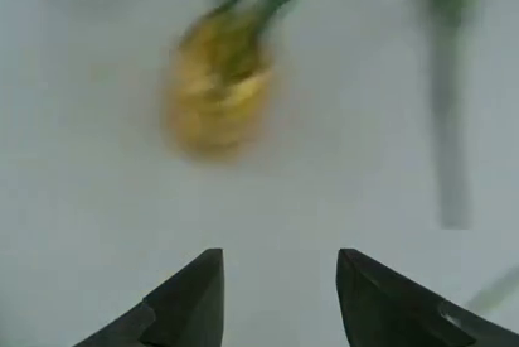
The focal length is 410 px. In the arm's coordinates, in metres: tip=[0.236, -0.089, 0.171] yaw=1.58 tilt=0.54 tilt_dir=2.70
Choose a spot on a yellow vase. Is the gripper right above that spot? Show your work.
Yellow vase: pixel (221, 136)
Going straight down, the gripper lands at: (194, 261)
Error right in the image ≈ 0.016 m
Error up in the image ≈ 0.086 m
Image right, in the arm's axes = (cos(yaw), sin(yaw)) = (cos(1.58), sin(1.58)) = (-0.009, 1.000)
Image up, in the arm's axes = (-sin(yaw), cos(yaw)) = (-1.000, -0.009)
Move = error right × image right + error up × image up = 0.016 × (-0.009, 1.000) + 0.086 × (-1.000, -0.009) = (-0.086, 0.015) m
New position = tip + move = (0.236, -0.089) + (-0.086, 0.015) = (0.150, -0.074) m
Distance to move = √((-0.086)² + 0.015²) = 0.087 m
Lined up (within 0.02 m)? 0.087 ≥ 0.02, so no
